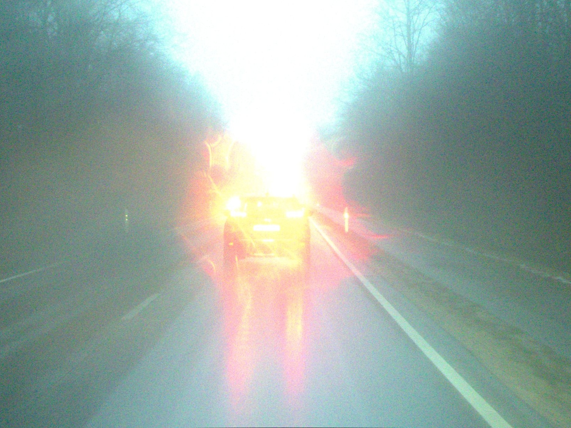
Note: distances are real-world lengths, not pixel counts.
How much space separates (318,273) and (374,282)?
7.46ft

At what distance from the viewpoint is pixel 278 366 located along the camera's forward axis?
23338 millimetres

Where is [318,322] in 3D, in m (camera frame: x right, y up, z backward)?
(0.64, -2.08, -23.59)

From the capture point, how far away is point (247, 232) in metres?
23.5

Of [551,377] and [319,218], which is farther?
[319,218]

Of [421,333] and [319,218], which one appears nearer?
[421,333]

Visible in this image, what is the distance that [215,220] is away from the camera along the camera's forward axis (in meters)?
23.4

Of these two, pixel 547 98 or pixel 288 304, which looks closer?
pixel 288 304

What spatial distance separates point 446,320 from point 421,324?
67.1 inches

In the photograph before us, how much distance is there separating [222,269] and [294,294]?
4.78 ft

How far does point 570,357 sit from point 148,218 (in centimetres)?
3838

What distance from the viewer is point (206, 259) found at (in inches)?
922

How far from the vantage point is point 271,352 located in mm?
23424

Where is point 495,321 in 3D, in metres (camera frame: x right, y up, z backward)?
(2.64, -1.35, -15.37)

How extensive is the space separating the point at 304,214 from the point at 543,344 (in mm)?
10748

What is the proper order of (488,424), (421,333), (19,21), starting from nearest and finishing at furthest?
(488,424), (421,333), (19,21)

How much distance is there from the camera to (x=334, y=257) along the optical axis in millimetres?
23426

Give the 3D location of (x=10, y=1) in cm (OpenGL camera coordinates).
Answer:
(-1473, 1133, -6558)

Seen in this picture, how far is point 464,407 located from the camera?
9445 mm

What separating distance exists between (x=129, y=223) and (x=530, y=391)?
4027 cm

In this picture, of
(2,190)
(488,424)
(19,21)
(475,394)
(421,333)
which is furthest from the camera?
(19,21)

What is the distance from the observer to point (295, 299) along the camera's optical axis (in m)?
23.4

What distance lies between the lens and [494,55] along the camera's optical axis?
153 feet
